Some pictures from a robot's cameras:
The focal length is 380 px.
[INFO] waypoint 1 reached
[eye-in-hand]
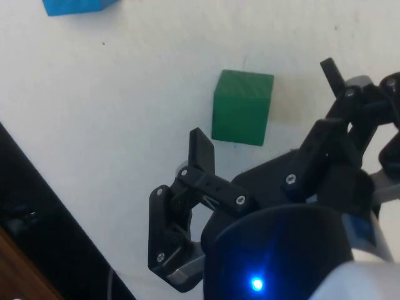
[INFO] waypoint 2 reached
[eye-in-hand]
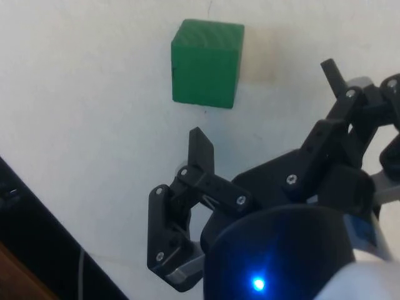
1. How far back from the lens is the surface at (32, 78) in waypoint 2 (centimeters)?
37.1
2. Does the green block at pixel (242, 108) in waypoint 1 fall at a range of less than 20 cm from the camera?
No.
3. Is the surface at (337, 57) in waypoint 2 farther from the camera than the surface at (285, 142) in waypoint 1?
No.
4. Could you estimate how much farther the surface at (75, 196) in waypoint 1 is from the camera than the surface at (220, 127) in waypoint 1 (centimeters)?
16.5
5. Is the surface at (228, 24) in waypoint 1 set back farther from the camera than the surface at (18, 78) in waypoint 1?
No.
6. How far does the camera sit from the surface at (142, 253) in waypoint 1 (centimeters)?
55.2
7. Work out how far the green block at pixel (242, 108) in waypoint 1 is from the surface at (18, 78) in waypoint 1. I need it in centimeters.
25.2
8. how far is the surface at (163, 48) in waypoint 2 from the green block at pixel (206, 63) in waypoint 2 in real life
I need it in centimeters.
6.8
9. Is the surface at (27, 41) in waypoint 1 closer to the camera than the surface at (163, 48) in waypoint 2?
No.
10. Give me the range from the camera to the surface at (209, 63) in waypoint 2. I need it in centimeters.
27.5
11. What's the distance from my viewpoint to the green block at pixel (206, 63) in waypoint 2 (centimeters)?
27.5
